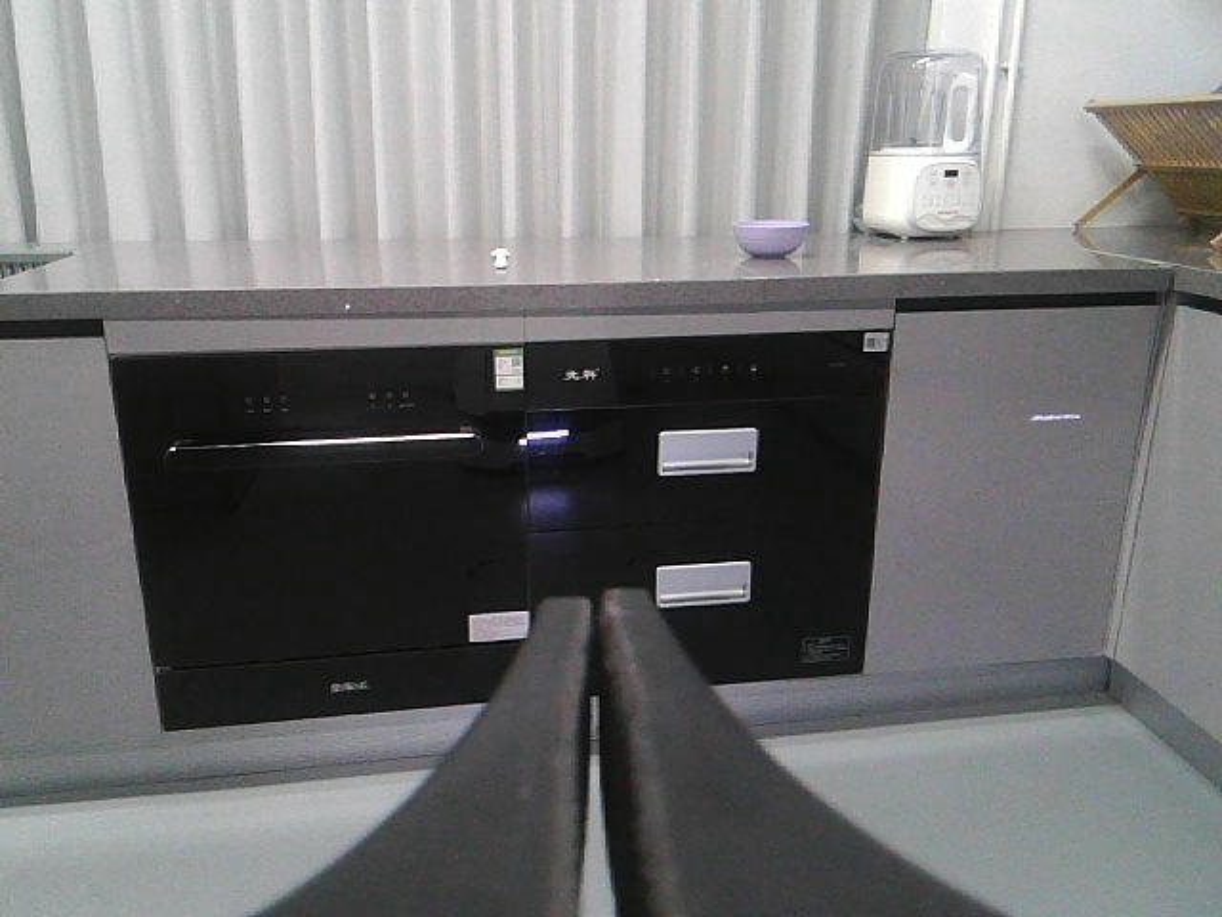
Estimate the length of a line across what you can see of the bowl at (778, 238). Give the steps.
True size ≈ 11.5 cm
Edge pixels: (736, 238), (804, 238)
Size in pixels = 804 - 736 = 68 px
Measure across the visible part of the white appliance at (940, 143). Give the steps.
True size ≈ 21.2 cm
Edge pixels: (872, 143), (979, 144)
Size in pixels = √((979 - 872)² + (144 - 143)²) = 107 px
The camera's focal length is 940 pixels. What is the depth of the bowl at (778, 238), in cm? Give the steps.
Distance = focal length · true size / size in pixels = 940 · 11.5 / 68 = 159.0 cm
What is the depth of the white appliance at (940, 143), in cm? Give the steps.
Distance = focal length · true size / size in pixels = 940 · 21.2 / 107 = 186.2 cm
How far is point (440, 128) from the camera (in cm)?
190.3
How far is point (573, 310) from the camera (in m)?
1.407
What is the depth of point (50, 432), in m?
1.336
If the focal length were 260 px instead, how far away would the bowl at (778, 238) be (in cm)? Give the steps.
Distance = focal length · true size / size in pixels = 260 · 11.5 / 68 = 44.0 cm
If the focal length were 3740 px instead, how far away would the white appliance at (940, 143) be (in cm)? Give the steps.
Distance = focal length · true size / size in pixels = 3740 · 21.2 / 107 = 741.0 cm
